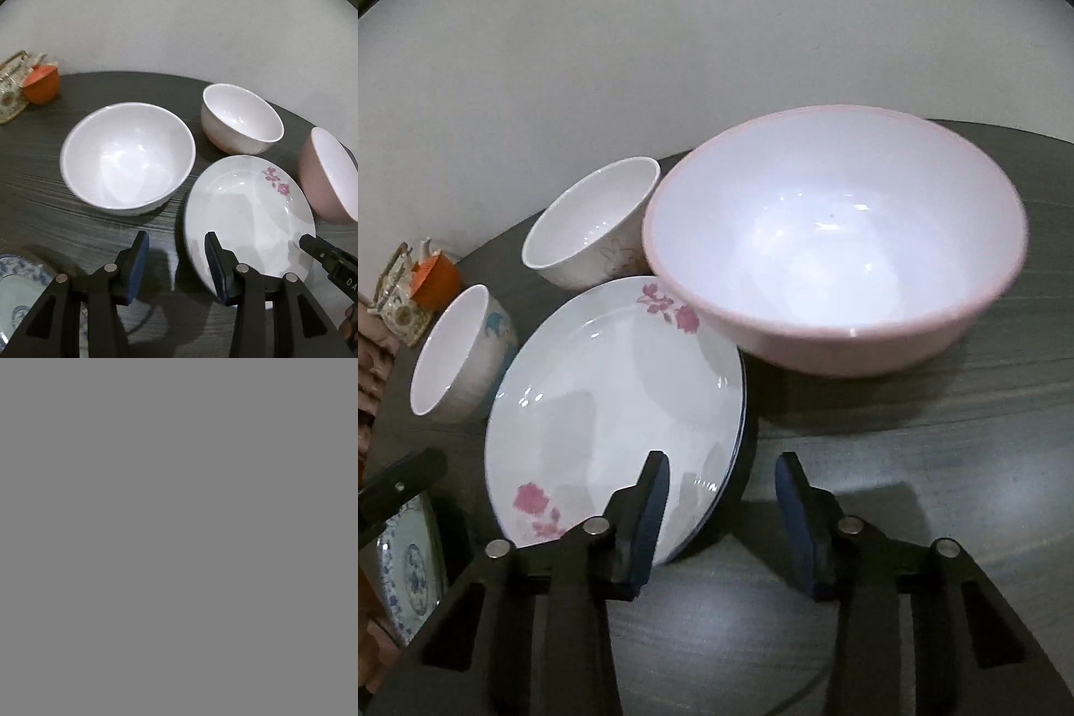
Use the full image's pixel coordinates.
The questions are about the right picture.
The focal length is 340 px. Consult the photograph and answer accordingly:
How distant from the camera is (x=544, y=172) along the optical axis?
0.349 meters

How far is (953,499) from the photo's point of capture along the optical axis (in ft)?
0.369

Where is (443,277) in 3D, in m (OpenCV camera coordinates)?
(-0.383, -0.119, 0.358)

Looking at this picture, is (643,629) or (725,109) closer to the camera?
(643,629)

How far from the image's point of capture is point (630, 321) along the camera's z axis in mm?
206

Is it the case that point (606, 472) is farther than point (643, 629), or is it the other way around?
point (606, 472)

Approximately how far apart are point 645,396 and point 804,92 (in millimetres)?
324

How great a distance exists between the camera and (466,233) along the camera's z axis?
0.425 m

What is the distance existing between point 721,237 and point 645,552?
6.04 inches

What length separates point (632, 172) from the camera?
22.6 centimetres

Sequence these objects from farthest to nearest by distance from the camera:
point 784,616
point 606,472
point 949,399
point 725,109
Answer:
point 725,109
point 606,472
point 949,399
point 784,616

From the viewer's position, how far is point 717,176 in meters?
0.166

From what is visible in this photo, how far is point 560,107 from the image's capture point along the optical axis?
0.275 m

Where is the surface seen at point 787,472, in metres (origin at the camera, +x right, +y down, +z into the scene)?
(0.022, 0.035, 0.100)

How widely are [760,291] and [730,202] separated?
0.177 ft

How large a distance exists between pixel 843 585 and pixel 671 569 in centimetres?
10.7

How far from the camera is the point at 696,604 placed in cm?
12.6
